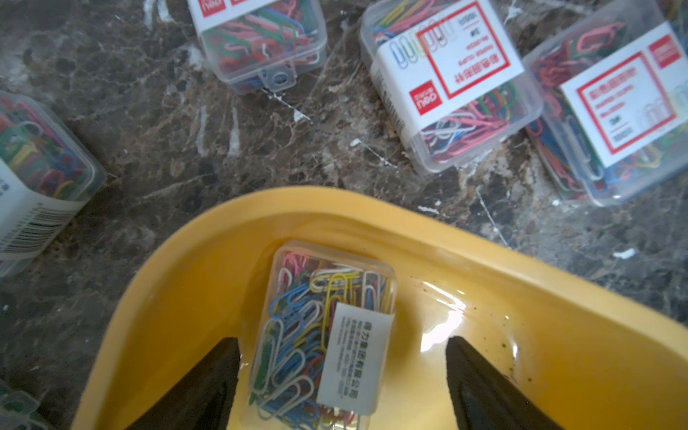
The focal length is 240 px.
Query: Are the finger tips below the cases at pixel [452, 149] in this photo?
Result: Yes.
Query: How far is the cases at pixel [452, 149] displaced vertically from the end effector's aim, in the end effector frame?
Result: You need 65 millimeters up.
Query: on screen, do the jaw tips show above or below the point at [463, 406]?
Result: In the image, the jaw tips are above the point at [463, 406].
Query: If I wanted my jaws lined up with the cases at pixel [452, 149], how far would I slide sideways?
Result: It comes to 46 millimeters right.
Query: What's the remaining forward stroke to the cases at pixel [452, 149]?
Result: 38 millimeters along the approach axis.
